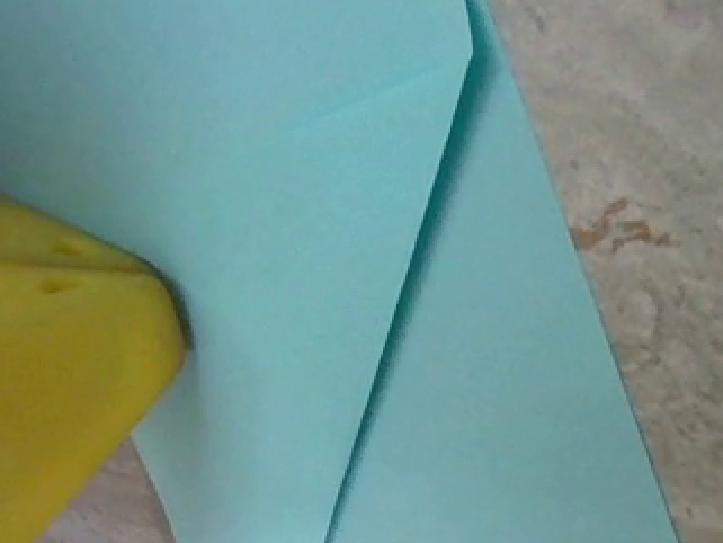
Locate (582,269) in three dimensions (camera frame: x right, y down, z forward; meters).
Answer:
(0.022, 0.000, 0.084)

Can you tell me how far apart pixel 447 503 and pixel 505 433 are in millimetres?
17

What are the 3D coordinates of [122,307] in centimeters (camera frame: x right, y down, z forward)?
(-3.1, 0.5, 12.2)

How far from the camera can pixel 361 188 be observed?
3.95 inches

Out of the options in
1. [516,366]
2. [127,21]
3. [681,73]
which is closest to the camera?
[681,73]

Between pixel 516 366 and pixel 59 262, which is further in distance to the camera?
pixel 59 262

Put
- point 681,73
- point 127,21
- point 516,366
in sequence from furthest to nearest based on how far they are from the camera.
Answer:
point 127,21 > point 516,366 > point 681,73

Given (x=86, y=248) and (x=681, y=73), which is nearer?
(x=681, y=73)

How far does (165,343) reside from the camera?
129mm

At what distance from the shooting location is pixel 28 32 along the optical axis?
5.22 inches

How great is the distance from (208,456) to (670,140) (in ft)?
0.315

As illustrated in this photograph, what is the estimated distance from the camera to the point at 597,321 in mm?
85

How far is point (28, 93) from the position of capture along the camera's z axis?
13.8 cm

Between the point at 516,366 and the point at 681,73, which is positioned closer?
the point at 681,73

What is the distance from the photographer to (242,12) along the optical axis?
10.3cm

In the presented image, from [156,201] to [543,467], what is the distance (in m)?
0.065

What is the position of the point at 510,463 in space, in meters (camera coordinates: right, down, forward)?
(0.017, 0.022, 0.100)

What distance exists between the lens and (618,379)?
8.6cm

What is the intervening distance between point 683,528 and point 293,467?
6.0 centimetres

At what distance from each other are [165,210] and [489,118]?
57mm

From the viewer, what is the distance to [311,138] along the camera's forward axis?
10.3cm

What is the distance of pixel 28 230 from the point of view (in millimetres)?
136
